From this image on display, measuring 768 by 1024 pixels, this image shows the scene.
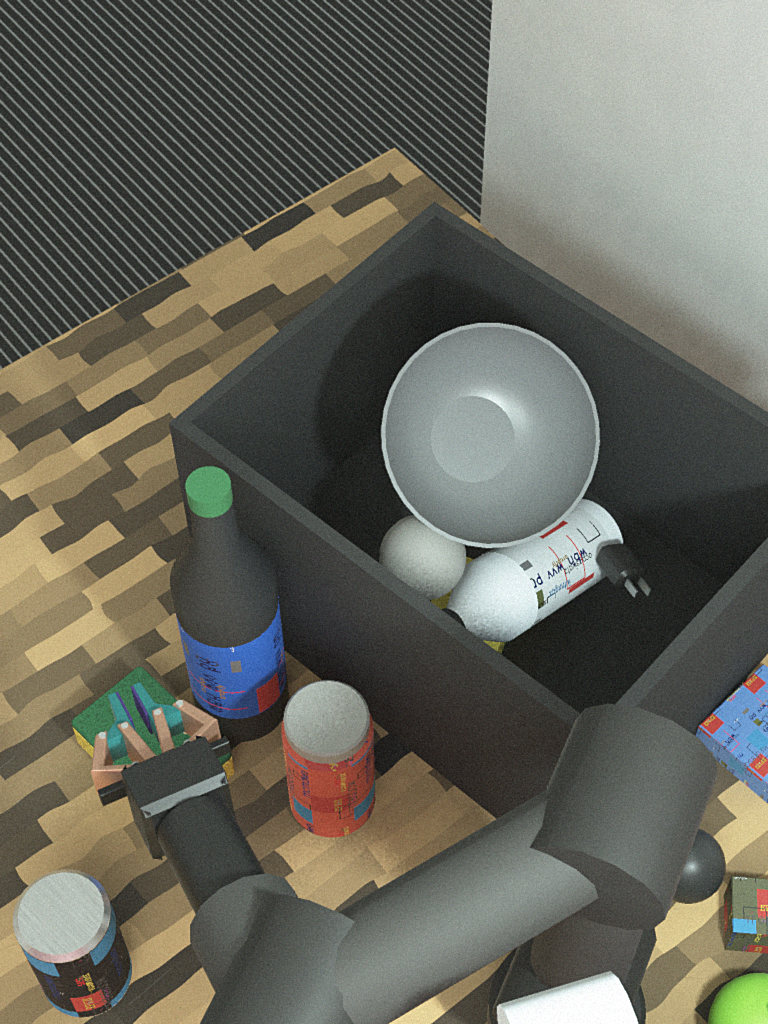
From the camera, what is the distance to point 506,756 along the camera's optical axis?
124.3 centimetres

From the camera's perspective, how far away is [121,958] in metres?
1.221

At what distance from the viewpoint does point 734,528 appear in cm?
138.7

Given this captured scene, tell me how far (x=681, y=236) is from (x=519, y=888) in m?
0.905

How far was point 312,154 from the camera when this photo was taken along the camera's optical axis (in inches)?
105.06

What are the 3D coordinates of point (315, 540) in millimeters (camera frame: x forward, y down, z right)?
(1230, 20, -49)

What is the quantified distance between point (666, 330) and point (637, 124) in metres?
0.237

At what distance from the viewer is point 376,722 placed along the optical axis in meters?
1.382

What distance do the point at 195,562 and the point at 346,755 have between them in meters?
0.173

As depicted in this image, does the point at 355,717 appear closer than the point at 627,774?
No

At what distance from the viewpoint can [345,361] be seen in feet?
4.648

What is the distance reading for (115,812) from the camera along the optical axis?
1.342 meters

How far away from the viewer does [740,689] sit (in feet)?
4.482

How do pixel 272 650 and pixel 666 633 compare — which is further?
pixel 666 633

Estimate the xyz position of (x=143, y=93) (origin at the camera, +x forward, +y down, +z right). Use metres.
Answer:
(2.748, -0.664, -0.382)

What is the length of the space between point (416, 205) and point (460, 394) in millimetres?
420

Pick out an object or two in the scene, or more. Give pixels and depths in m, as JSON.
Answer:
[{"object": "bottle", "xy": [532, 575], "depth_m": 1.327}]

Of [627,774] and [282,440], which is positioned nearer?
[627,774]
